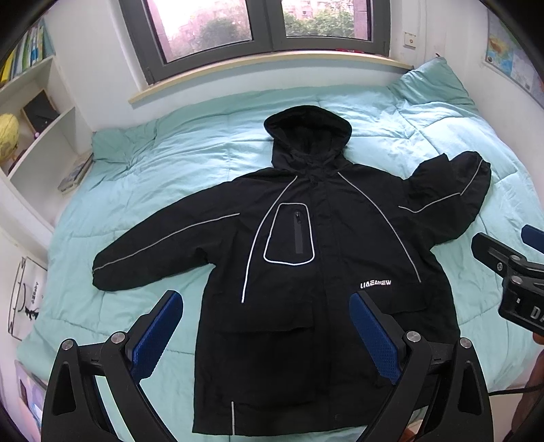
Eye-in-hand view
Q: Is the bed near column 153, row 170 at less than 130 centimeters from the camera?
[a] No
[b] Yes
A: b
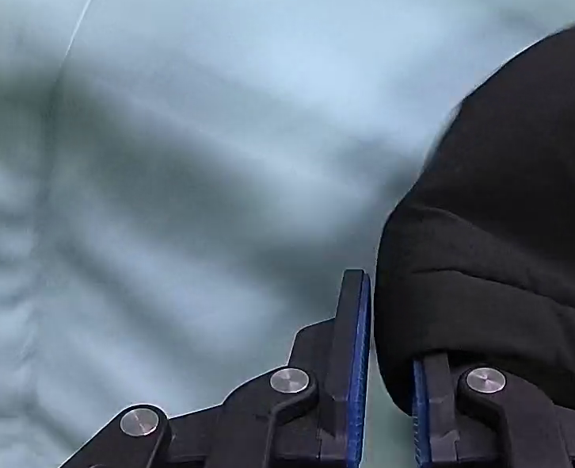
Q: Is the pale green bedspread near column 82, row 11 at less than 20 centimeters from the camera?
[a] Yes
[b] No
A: a
